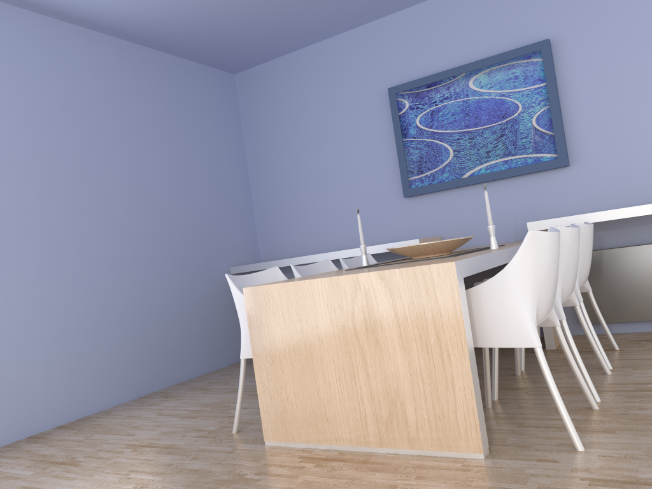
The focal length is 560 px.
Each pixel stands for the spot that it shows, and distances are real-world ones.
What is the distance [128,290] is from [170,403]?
0.91 m

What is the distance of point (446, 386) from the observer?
209 cm

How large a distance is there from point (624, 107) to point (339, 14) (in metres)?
2.21

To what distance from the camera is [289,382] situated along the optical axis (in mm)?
2459

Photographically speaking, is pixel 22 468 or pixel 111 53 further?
pixel 111 53

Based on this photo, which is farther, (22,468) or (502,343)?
(22,468)

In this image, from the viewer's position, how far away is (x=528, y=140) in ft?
13.3

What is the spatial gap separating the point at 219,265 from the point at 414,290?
122 inches

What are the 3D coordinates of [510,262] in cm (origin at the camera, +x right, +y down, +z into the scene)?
(69, 7, 210)

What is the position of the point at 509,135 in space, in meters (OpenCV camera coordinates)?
(1.34, -0.80, 4.12)

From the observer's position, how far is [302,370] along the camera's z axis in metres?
2.42

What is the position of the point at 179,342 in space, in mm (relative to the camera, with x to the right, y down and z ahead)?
(-1150, 774, 4445)

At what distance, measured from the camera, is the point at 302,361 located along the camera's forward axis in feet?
7.94

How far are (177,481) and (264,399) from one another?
0.49 m

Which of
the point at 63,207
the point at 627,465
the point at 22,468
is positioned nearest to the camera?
the point at 627,465

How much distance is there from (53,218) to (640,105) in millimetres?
3937

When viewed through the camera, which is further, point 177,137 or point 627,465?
point 177,137

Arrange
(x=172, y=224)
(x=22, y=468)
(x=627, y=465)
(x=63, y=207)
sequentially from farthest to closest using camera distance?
(x=172, y=224)
(x=63, y=207)
(x=22, y=468)
(x=627, y=465)

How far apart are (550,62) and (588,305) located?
1718 mm

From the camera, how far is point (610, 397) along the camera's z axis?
2.52 meters

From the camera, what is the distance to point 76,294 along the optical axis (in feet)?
12.3

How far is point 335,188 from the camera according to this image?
498cm

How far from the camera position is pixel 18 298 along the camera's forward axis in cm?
341
